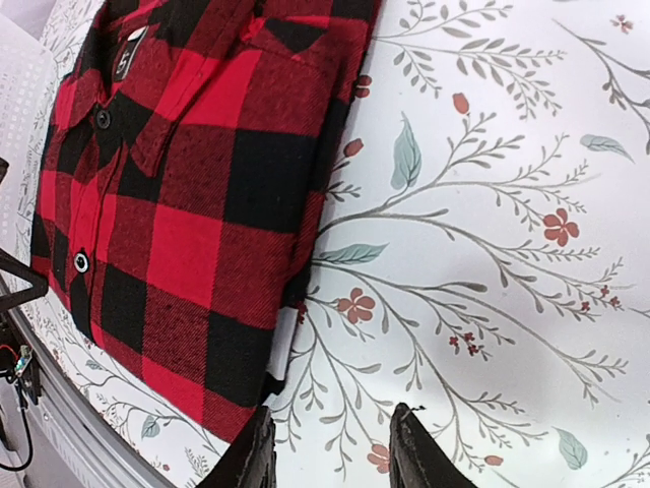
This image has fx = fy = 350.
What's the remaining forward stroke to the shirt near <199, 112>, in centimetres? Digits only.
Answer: 8.8
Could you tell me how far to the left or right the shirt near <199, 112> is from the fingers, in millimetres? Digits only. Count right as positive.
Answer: -57
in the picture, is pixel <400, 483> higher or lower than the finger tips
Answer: lower
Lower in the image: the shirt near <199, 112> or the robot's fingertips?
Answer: the robot's fingertips
